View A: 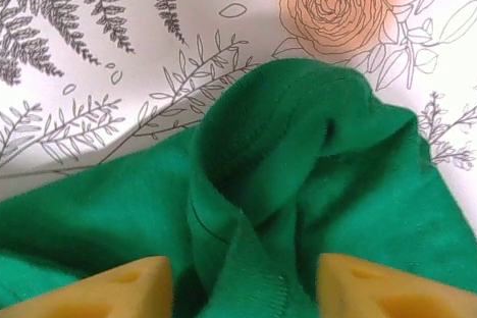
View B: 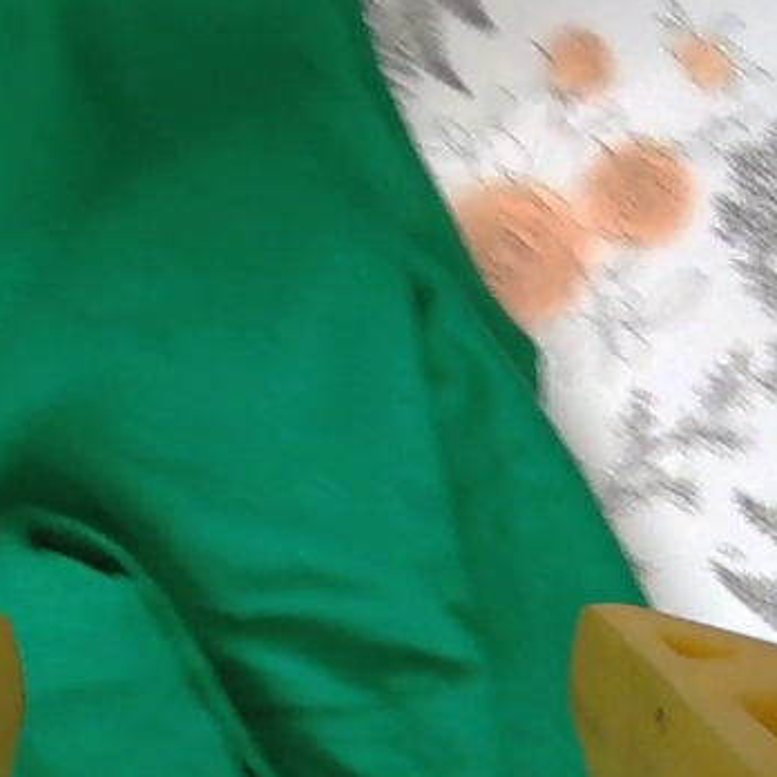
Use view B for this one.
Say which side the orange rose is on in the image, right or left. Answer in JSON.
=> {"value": "right"}
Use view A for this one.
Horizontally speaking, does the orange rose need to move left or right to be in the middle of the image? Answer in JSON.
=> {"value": "left"}
